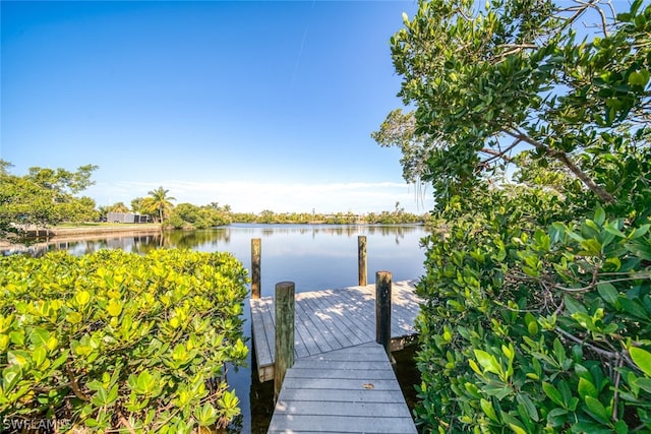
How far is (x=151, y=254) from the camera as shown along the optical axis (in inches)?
142

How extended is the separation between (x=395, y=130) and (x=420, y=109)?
5.50m

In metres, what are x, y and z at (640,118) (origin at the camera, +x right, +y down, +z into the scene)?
(1.81, -0.57, 1.36)

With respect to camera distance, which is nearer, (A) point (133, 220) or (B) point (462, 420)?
(B) point (462, 420)

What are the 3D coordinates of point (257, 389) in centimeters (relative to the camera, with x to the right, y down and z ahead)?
(-98, 251, 344)

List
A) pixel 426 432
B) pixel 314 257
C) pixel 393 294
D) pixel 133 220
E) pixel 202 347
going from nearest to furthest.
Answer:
pixel 202 347 → pixel 426 432 → pixel 393 294 → pixel 314 257 → pixel 133 220

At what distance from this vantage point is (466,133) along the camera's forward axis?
1.45m

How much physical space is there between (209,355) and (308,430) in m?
1.02

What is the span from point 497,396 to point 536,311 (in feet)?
2.14

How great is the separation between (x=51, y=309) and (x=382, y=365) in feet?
9.11

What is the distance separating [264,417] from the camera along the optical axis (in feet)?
9.67

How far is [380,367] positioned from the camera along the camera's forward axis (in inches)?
104

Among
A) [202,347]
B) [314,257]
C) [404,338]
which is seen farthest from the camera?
[314,257]

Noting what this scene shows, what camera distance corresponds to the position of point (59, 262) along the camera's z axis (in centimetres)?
341

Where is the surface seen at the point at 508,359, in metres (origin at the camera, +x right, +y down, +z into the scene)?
(0.70, 0.55, 0.91)

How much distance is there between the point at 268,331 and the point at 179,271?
1484mm

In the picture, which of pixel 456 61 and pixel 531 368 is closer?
pixel 531 368

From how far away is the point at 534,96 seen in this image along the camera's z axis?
1229 millimetres

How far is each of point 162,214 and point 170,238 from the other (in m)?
16.0

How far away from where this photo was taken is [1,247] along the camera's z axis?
12.8 meters

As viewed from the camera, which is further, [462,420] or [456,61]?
[456,61]

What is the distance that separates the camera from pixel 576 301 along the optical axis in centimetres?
78

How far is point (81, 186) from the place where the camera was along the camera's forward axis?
2889 cm
